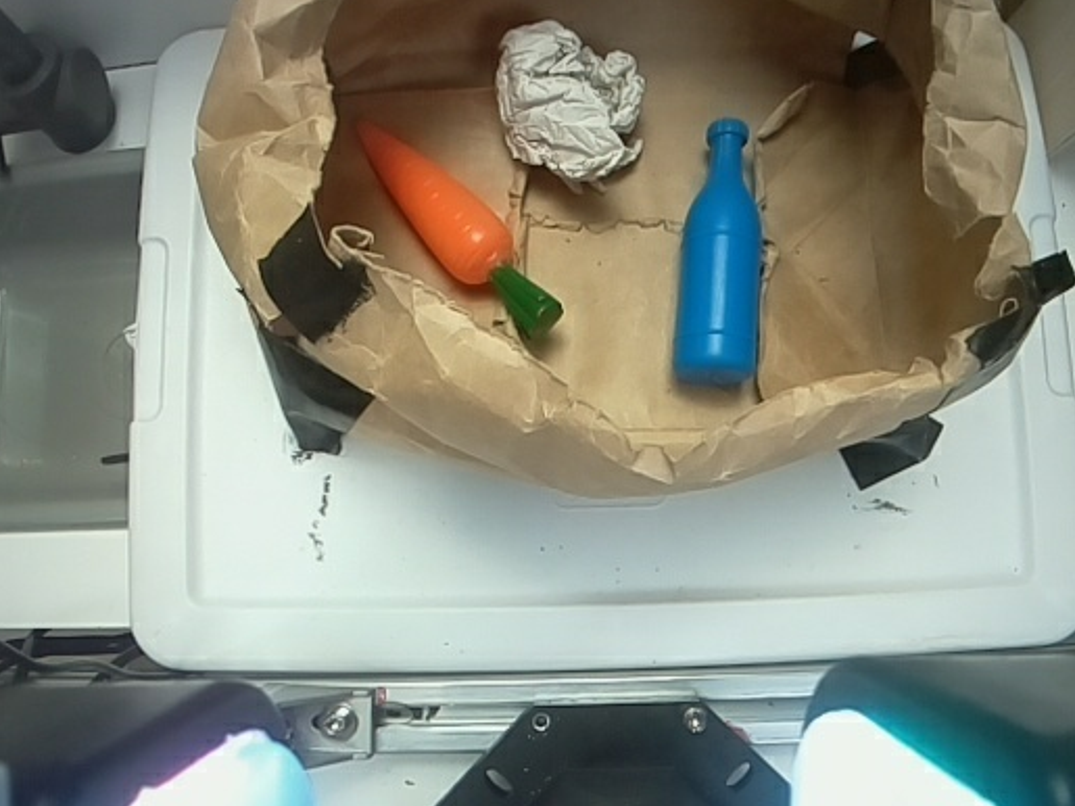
If I'm looking into the lens and want the dark faucet moved next to the blue bottle @ 721,236, do I move it to my left or right?
=> Left
Assuming grippers parked at each side edge of the image and the closer one picks things up, will the left gripper pick up the dark faucet?
=> Yes
If this photo were cut into a left photo and a right photo, which one, right or left, would the blue bottle @ 721,236 mostly fit into?
=> Right
